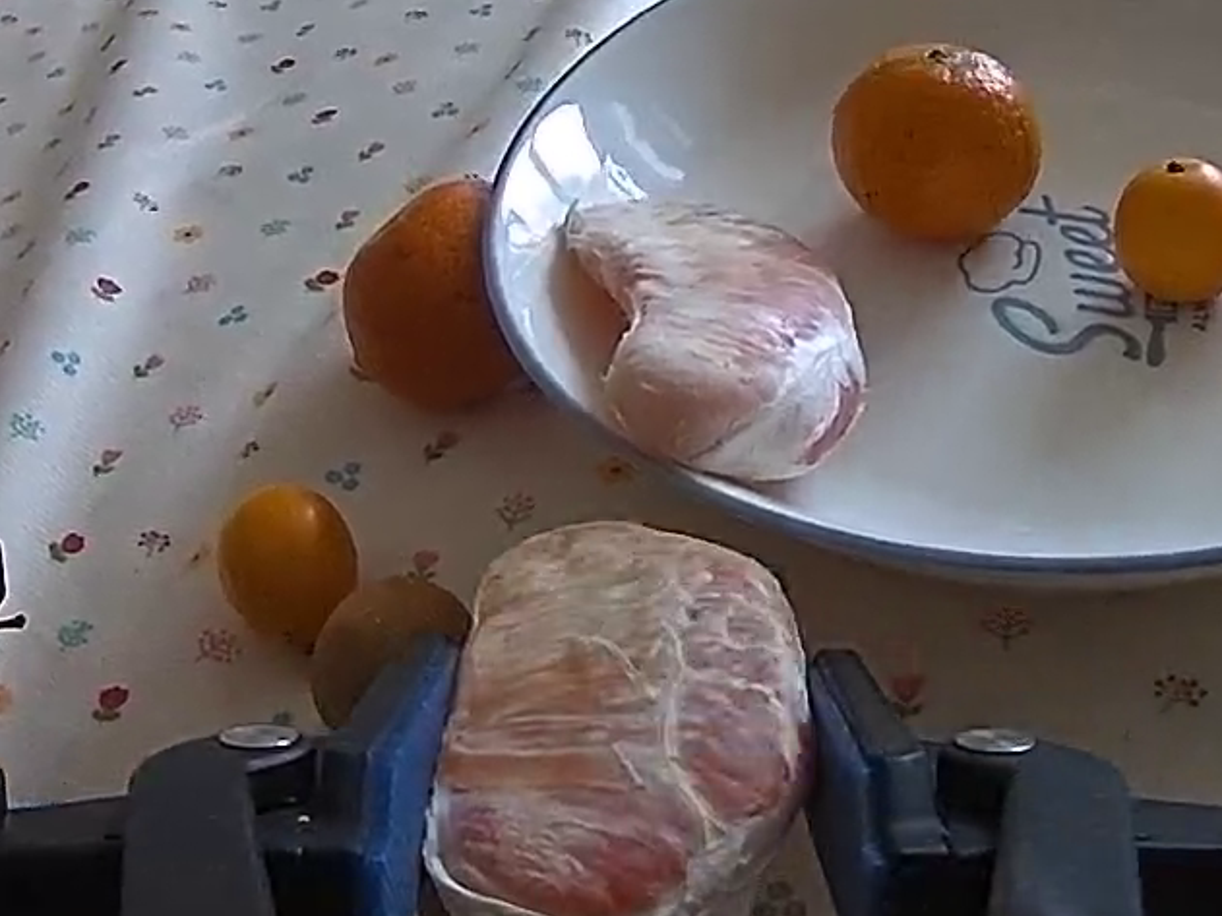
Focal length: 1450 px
width of the small orange fruit at column 936, row 128 less than 1.8 cm? (Y/N)
N

If the robot picked up the small orange fruit at column 936, row 128 and carried it over to the white bowl at column 1075, row 434, would it move up or down in the image?
Down

